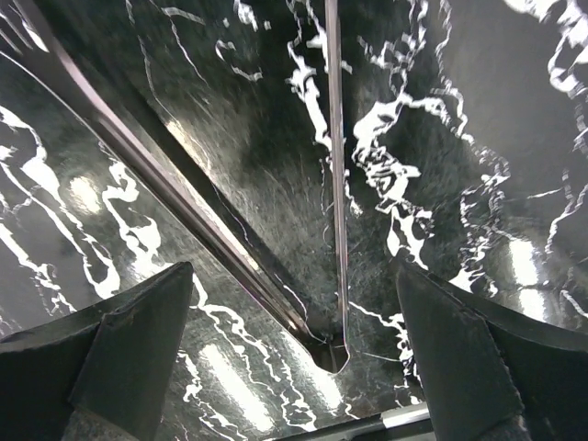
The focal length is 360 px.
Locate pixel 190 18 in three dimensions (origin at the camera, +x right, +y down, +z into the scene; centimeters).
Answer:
(-4.6, -8.8, 15.3)

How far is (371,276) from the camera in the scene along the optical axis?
213mm

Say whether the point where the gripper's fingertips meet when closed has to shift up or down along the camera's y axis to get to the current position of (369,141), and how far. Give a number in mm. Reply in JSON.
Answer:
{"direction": "up", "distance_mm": 60}

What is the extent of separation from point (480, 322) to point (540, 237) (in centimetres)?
14.9

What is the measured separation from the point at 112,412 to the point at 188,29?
0.147m

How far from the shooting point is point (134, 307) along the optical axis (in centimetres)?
9.9

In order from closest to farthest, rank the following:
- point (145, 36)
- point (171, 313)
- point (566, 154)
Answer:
point (171, 313) < point (145, 36) < point (566, 154)

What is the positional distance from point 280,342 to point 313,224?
0.091 m

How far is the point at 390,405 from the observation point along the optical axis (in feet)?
0.877

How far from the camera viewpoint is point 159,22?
0.505 ft

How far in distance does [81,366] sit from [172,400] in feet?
0.741

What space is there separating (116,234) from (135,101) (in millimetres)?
77

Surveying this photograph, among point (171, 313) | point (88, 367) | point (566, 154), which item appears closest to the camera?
point (88, 367)

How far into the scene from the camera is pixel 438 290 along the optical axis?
109 millimetres

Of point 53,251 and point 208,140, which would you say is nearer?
point 208,140

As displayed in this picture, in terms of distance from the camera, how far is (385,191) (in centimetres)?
18.8

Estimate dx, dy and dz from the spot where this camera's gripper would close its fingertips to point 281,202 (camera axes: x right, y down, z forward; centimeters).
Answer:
(-0.7, -3.1, 4.3)

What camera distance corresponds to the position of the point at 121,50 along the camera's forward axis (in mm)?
159

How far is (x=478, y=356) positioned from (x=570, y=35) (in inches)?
5.96

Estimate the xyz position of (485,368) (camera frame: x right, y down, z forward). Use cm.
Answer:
(4.3, 3.3, 8.1)

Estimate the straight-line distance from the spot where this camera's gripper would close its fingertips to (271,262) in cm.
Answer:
6.2

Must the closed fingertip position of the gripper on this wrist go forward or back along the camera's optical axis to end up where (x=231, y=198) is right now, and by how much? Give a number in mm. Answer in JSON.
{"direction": "forward", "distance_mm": 43}

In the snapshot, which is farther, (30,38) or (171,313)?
(30,38)

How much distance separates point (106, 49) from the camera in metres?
0.159

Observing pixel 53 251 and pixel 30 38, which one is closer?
pixel 30 38

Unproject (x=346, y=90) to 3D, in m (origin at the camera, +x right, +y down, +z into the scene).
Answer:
(0.023, -0.062, 0.165)

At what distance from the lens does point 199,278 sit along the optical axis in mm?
216
